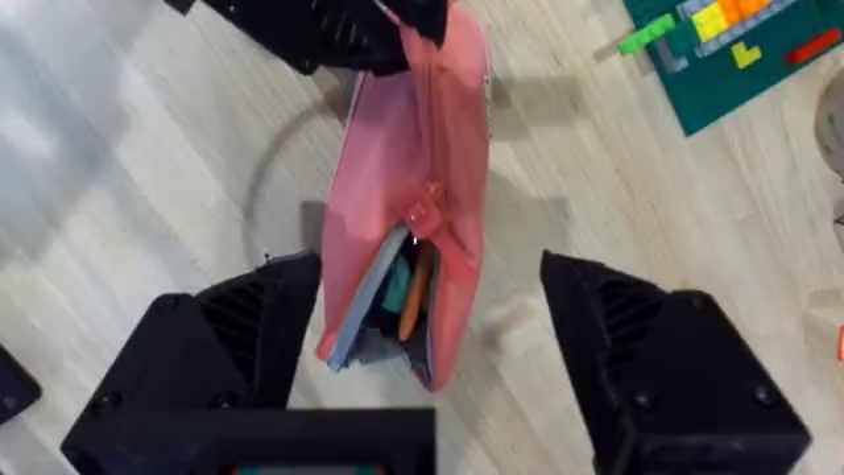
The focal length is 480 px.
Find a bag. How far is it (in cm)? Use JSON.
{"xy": [402, 231], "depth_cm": 25.0}
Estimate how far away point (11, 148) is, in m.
0.312
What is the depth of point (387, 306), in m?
0.312
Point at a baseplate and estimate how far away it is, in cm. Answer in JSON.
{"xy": [710, 87], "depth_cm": 33.1}
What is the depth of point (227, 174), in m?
0.325
